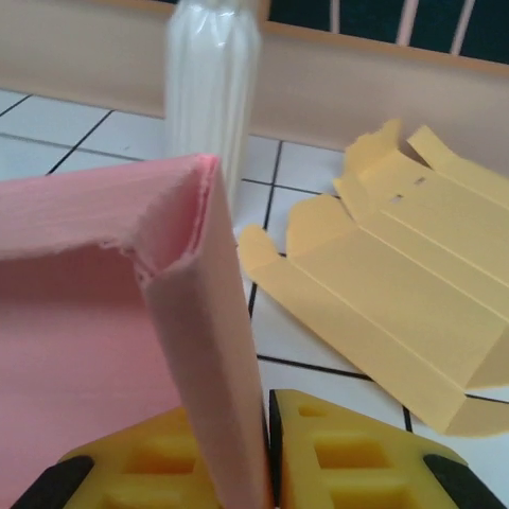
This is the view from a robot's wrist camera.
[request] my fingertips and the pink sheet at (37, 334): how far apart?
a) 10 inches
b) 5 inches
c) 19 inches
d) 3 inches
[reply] d
